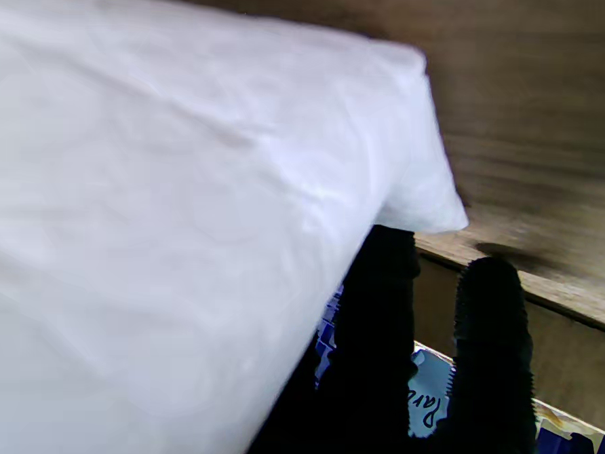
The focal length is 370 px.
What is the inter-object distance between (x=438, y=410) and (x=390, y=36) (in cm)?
32.7

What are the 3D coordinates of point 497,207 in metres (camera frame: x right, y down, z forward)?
(0.044, -0.004, 0.087)

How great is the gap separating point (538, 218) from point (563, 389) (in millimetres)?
75

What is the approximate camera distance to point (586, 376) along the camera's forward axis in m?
0.122

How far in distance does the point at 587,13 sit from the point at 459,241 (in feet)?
0.290

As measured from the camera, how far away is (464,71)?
0.177ft

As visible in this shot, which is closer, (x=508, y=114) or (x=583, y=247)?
(x=508, y=114)

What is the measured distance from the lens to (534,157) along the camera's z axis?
0.211 feet

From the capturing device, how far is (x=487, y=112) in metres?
0.060

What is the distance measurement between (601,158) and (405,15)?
0.036m

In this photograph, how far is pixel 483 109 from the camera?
59mm

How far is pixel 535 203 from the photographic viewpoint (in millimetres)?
77

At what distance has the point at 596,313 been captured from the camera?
119mm

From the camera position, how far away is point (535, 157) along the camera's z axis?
0.064 metres

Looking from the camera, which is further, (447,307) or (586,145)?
(447,307)

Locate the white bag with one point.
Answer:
(127, 212)

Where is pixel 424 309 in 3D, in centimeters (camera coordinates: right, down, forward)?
(5.1, 3.4, 15.6)

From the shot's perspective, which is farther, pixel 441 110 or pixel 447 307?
pixel 447 307
